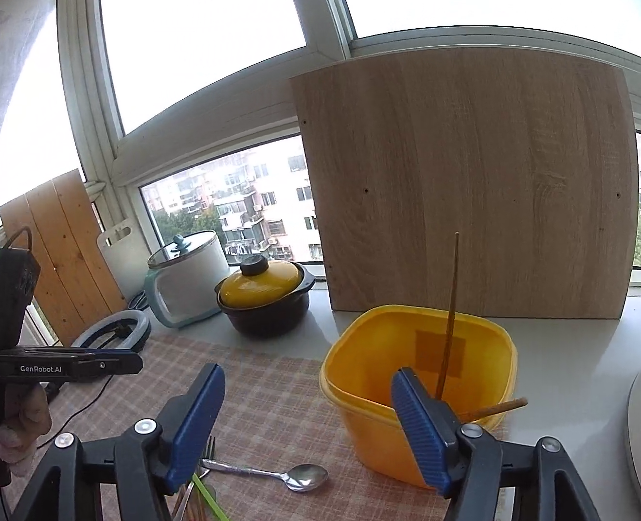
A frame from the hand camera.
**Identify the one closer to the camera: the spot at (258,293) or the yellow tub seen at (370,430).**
the yellow tub seen at (370,430)

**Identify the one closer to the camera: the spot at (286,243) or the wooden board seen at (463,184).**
the wooden board seen at (463,184)

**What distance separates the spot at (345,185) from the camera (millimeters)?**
about 447 millimeters

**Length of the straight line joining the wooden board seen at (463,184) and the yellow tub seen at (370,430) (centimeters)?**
about 33.8 centimeters

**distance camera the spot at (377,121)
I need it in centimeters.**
about 39.3 centimeters

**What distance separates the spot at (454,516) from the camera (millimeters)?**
about 42 millimeters

